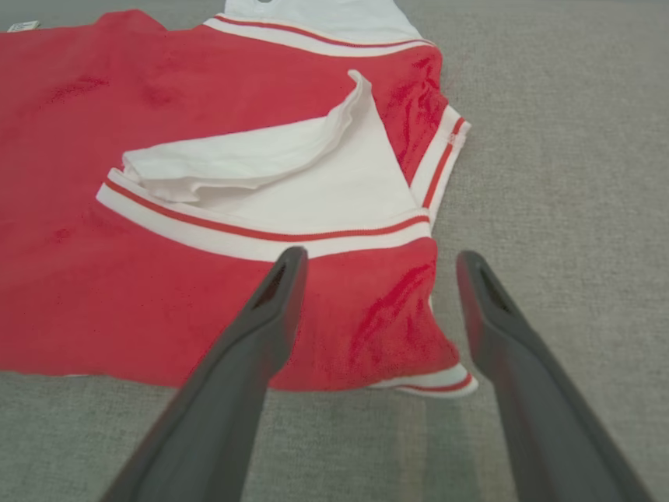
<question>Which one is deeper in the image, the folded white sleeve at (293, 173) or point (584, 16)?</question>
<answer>point (584, 16)</answer>
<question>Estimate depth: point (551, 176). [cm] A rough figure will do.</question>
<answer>18 cm</answer>
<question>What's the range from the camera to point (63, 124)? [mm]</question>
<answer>241 mm</answer>
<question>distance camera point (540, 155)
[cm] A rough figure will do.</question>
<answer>18 cm</answer>
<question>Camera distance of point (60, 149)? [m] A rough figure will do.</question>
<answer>0.23 m</answer>
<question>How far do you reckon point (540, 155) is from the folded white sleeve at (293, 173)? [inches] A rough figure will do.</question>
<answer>5 in</answer>
